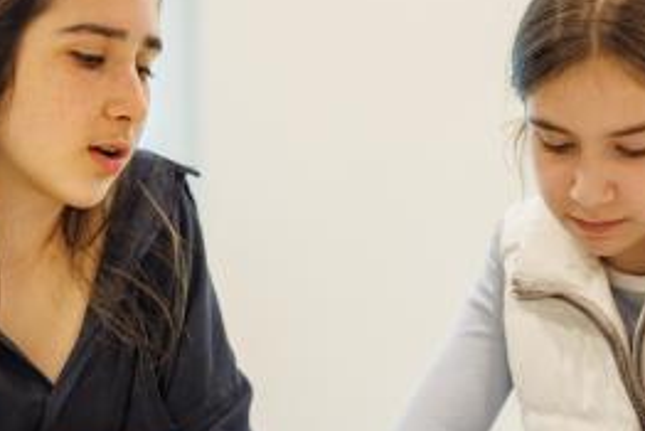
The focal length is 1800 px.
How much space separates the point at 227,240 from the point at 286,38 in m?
0.37

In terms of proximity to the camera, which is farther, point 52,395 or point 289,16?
point 289,16

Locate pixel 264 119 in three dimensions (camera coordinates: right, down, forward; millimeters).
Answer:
(-102, -169, 3179)

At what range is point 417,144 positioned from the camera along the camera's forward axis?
10.4 ft

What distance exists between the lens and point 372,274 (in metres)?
3.17

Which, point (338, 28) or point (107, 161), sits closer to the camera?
point (107, 161)

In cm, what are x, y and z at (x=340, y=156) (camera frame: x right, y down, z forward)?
(3, -10, 318)

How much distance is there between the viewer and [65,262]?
5.61ft

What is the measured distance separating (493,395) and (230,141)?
1.41 m

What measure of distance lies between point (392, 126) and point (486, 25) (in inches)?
9.6

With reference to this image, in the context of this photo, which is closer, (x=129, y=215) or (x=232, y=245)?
(x=129, y=215)

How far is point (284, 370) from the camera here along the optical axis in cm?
317

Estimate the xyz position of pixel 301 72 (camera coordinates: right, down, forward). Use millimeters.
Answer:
(-37, -251, 3181)

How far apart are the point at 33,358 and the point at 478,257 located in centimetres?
163

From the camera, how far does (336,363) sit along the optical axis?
10.4 feet

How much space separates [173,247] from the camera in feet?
5.67

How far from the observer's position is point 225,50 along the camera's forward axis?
10.4 feet

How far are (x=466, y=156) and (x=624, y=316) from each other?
1.39m

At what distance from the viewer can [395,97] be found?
318cm

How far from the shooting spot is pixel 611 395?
175cm

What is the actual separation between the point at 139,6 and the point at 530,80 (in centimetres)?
38
